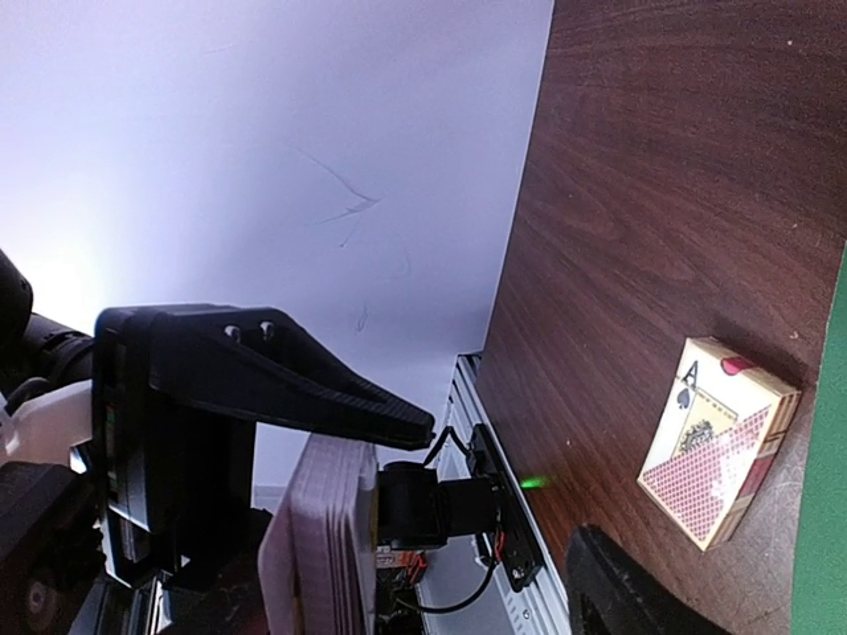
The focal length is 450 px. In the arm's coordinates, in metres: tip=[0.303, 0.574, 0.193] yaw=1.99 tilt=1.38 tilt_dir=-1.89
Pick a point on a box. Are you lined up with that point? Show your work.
Box: pixel (728, 413)
Spot straight below the gripper: (437, 554)
Error right in the picture: about -0.039 m (as if seen from straight overhead; perspective puts the point's pixel right of the landing spot)
Error up in the picture: about 0.031 m
Picture right, in the arm's axes = (cos(yaw), sin(yaw)) = (cos(1.99), sin(1.99)) = (-0.407, 0.913)
Picture up, in the arm's axes = (-sin(yaw), cos(yaw)) = (-0.913, -0.407)
Move = error right * picture right + error up * picture up = -0.039 * (-0.407, 0.913) + 0.031 * (-0.913, -0.407) = (-0.012, -0.048) m
Target = tip + move = (0.303, 0.574) + (-0.012, -0.048) = (0.291, 0.526) m
Length of the move = sqrt((-0.012)^2 + (-0.048)^2) = 0.049 m
Lined up (within 0.02 m)? 0.049 >= 0.02, so no
